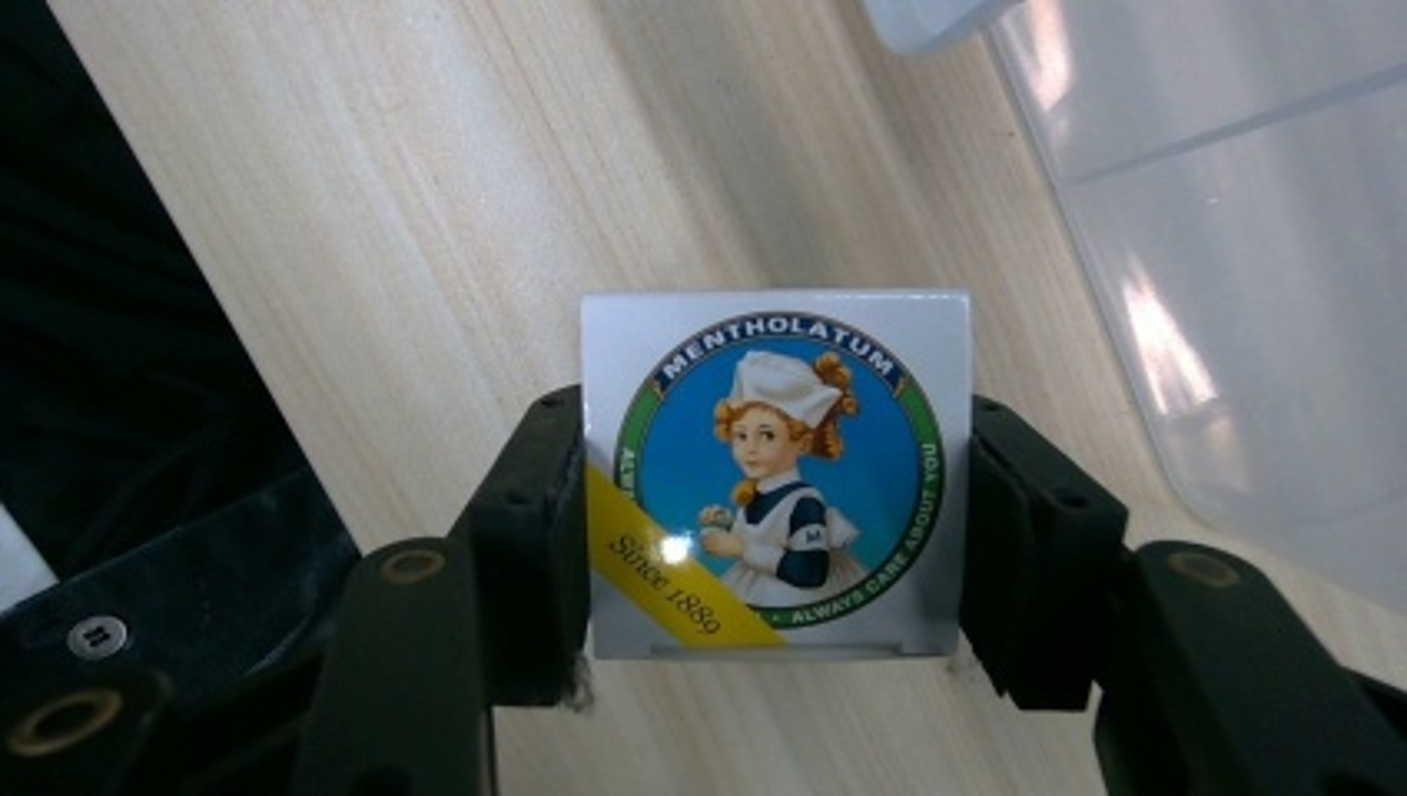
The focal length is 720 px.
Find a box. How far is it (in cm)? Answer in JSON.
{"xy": [778, 399], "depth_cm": 8.3}
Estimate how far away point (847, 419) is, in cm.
8.3
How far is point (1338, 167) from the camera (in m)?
0.148
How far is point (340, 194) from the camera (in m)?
0.148
